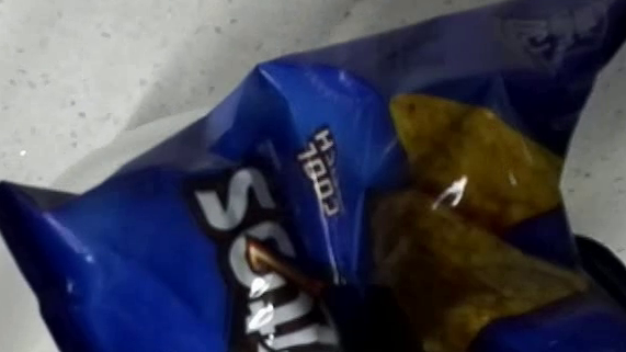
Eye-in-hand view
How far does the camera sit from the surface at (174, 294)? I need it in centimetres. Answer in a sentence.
The image puts the surface at (174, 294) at a depth of 15.2 centimeters.
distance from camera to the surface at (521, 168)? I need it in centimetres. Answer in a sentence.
From where the picture was taken, the surface at (521, 168) is about 15.5 centimeters away.
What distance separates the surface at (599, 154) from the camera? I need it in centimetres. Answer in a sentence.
The surface at (599, 154) appears at a camera distance of 34.2 centimeters.
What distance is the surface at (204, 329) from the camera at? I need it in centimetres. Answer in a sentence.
The range from the camera to the surface at (204, 329) is 15.1 centimeters.
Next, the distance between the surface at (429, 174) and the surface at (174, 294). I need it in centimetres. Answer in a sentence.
Going straight from the surface at (429, 174) to the surface at (174, 294) covers 5.3 centimeters.
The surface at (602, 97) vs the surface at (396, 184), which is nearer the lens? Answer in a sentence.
In this photo, of the surface at (602, 97) and the surface at (396, 184), the one closer to the camera is the surface at (396, 184).
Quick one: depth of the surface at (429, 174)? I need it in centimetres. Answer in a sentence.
The distance from the camera to the surface at (429, 174) is 15.5 centimeters.
